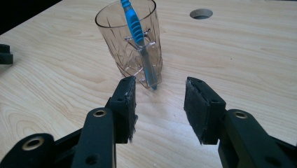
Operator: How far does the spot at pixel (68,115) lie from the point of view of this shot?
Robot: It's 22.6 centimeters away.
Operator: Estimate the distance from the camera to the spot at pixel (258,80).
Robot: Roughly 20.5 centimeters from the viewpoint.
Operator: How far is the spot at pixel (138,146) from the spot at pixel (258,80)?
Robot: Best guess: 18.0 centimeters.
